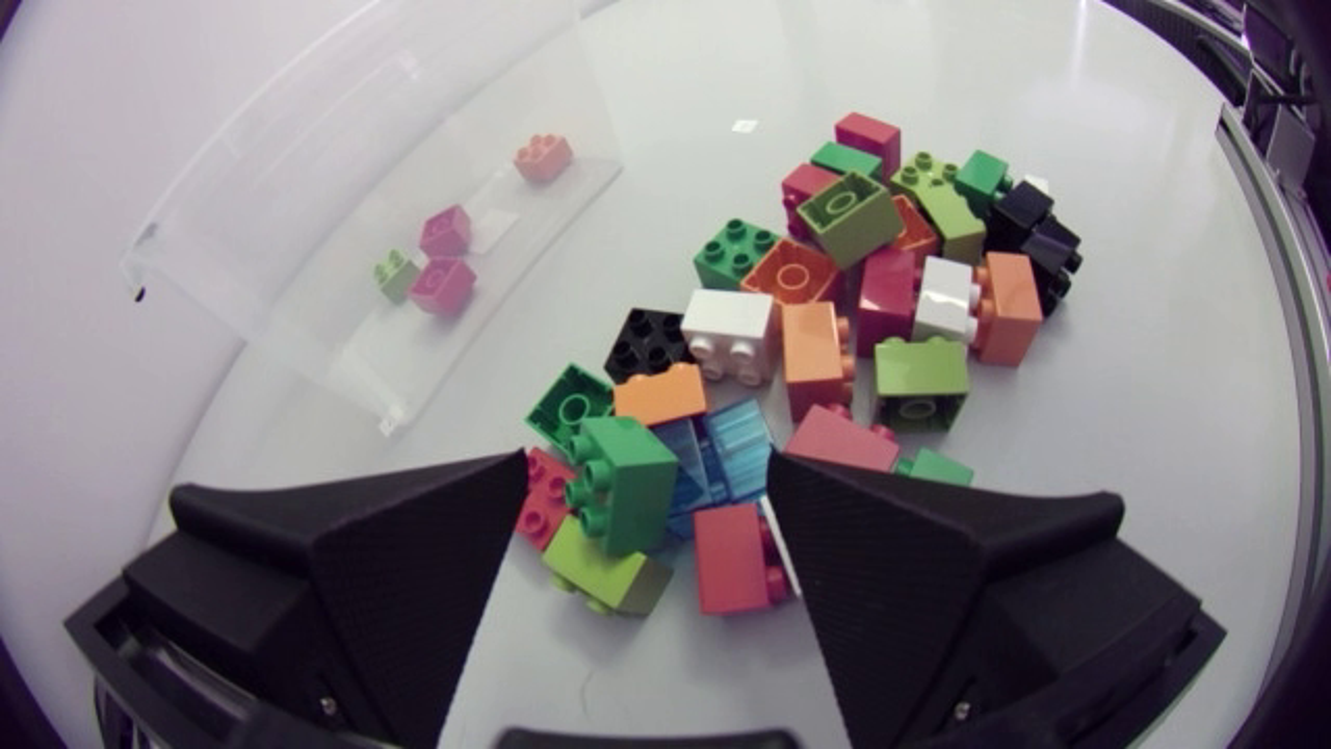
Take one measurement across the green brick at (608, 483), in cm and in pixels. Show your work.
True size ≈ 2.7 cm
Edge pixels: (575, 479), (670, 492)
Apparent size = √((670 − 575)² + (492 − 479)²) = 96 px
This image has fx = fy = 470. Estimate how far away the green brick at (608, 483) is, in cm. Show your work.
Depth = focal length × true size / apparent size = 470 × 2.7 / 96 = 13.2 cm
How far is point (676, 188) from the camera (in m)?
0.28
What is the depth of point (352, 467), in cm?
23.7
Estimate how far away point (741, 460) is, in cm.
13.8
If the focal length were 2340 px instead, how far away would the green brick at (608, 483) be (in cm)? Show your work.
Depth = focal length × true size / apparent size = 2340 × 2.7 / 96 = 65.8 cm
